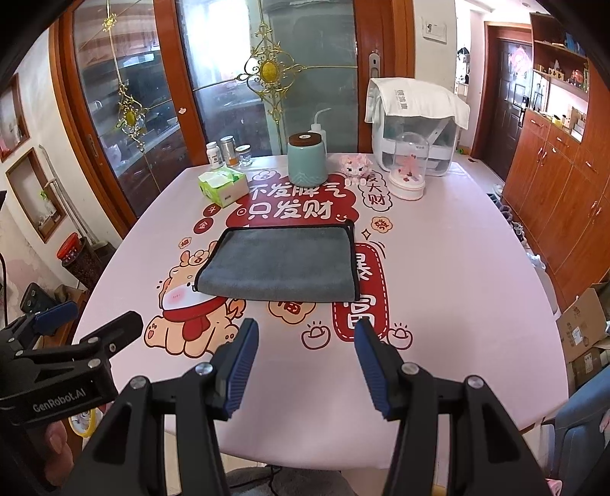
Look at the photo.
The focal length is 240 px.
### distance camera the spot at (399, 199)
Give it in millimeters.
I'd say 569 millimetres.

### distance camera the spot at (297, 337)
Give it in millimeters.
I'd say 352 millimetres.

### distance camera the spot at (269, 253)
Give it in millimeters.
I'd say 461 millimetres.

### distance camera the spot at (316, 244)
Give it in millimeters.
I'd say 469 millimetres.

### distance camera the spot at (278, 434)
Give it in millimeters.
I'd say 254 millimetres.

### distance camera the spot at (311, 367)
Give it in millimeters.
I'd say 318 millimetres.

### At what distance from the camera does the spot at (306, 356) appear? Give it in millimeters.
The depth is 330 millimetres.

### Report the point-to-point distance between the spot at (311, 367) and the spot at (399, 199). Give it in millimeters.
Estimated: 472 millimetres.

